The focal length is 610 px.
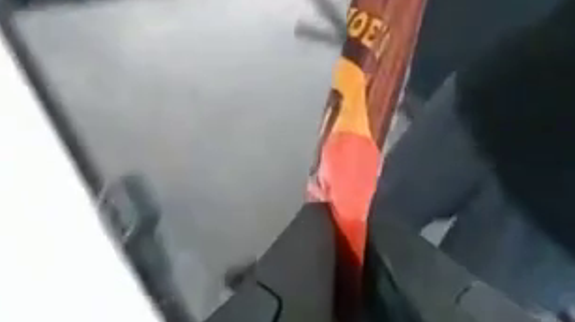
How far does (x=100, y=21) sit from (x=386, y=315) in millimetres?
1799

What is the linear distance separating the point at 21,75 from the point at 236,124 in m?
1.199

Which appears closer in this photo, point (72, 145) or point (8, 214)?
point (8, 214)

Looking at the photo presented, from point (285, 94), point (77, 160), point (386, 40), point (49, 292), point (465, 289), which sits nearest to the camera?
point (465, 289)

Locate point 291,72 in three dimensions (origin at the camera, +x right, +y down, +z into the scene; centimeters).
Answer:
(1.2, -29.4, 198.3)

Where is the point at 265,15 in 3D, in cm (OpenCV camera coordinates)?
(-7.7, -50.2, 207.2)

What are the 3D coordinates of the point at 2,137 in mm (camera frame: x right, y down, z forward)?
(-248, -21, 528)

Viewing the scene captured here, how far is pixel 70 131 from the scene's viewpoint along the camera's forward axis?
1.846 ft

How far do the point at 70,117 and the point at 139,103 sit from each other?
110.4cm

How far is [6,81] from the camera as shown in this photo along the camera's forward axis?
558mm

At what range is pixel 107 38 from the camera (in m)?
1.718

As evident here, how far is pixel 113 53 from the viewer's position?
169.7 centimetres

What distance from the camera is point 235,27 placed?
1.976 metres

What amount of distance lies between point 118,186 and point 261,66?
1.461m

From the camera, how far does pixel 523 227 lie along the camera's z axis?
82.0 cm

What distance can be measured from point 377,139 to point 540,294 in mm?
874

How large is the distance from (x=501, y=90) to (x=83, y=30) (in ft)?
4.146

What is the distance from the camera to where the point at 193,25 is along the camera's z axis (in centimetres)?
189.6

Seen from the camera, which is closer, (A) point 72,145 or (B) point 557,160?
(A) point 72,145

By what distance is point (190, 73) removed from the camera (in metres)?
1.790

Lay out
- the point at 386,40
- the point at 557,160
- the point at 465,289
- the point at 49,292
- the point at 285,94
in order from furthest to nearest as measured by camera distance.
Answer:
the point at 285,94 > the point at 557,160 > the point at 49,292 > the point at 386,40 > the point at 465,289

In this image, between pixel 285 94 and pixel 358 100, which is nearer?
pixel 358 100

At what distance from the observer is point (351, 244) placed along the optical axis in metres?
0.092
